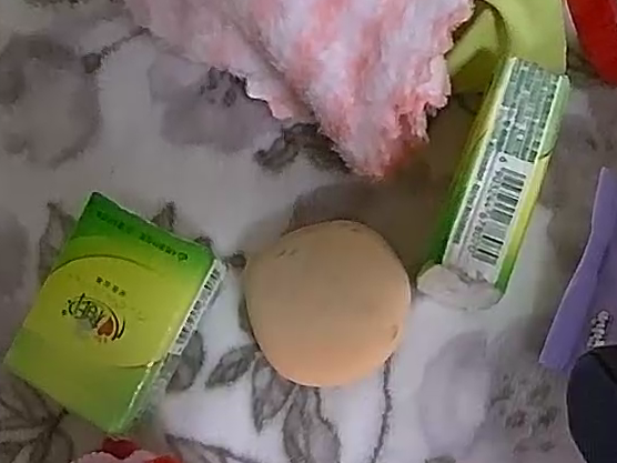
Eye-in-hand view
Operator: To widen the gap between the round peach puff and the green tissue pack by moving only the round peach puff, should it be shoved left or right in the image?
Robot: left
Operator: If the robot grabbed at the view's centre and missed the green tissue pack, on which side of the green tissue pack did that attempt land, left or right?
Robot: left
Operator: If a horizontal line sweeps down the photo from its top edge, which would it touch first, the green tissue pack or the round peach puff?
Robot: the green tissue pack
